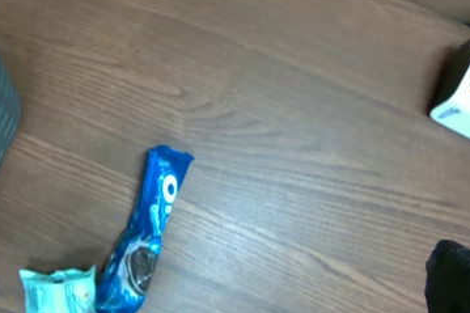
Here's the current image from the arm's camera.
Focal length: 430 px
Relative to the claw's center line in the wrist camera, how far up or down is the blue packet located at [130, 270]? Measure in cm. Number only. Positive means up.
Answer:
-25.9
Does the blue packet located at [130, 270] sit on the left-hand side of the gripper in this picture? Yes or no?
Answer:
Yes
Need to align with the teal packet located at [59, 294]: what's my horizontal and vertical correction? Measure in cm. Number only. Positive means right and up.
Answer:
-13.5, -26.6
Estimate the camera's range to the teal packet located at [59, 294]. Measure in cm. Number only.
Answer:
41.2
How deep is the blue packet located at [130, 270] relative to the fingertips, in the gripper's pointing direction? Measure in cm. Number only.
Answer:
24.6
